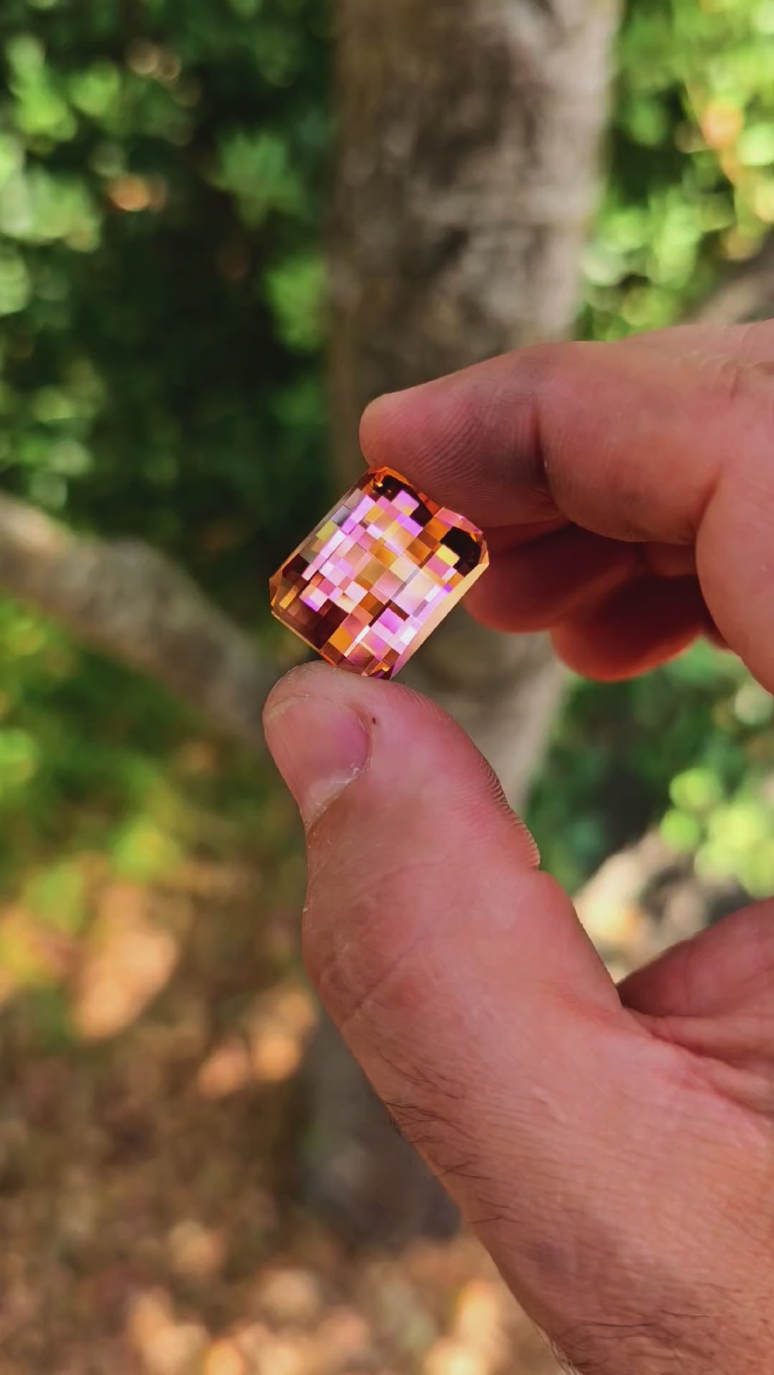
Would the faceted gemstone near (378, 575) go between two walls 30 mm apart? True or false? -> true
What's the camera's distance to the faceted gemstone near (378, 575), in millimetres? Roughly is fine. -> 131 mm
